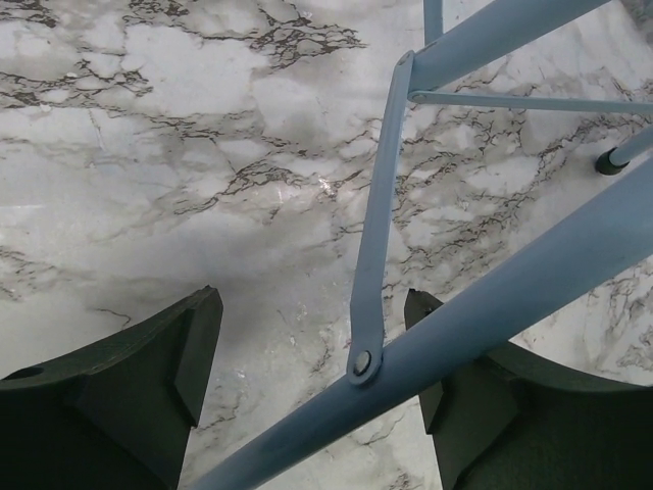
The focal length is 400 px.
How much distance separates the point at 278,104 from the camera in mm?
208

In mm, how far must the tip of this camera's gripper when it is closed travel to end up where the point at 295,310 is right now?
65

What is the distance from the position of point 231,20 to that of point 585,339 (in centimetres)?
34.7

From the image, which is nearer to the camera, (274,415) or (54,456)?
(54,456)

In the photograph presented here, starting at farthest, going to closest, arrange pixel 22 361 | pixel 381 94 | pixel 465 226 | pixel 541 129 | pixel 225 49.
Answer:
pixel 541 129 > pixel 465 226 > pixel 381 94 > pixel 225 49 > pixel 22 361

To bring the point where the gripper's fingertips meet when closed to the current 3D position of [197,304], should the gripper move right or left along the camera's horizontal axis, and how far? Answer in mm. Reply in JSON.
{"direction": "left", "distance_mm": 35}

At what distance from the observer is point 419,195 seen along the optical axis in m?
0.250

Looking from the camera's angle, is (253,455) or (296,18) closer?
(253,455)

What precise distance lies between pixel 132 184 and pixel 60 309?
0.198 ft

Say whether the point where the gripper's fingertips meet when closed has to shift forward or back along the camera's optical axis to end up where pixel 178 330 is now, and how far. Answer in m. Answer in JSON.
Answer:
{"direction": "back", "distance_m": 0.039}

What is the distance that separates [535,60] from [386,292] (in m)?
0.218

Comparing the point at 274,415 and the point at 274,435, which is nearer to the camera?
the point at 274,435

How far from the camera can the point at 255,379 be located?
0.202 metres

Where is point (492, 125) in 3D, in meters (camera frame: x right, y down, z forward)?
(0.114, -0.088, 0.279)

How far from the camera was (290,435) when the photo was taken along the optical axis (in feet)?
0.333

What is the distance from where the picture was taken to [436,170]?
256 millimetres

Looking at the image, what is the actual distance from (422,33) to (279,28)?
98 mm

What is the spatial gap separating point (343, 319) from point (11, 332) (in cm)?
15.0

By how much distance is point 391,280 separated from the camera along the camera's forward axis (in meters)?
0.240

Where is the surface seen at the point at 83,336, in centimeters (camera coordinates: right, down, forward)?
(-10.5, 3.7, 16.8)

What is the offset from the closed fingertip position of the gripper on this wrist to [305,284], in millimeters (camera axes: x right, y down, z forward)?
(-6, 0, 65)

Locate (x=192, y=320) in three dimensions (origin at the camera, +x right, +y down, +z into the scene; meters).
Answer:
(-0.041, 0.021, 0.119)

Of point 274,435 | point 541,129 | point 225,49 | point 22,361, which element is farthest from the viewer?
point 541,129

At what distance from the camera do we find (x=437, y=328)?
3.32 inches

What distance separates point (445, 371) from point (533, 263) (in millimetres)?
29

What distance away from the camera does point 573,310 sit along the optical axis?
0.322 metres

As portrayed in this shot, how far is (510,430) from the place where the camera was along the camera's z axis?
0.219ft
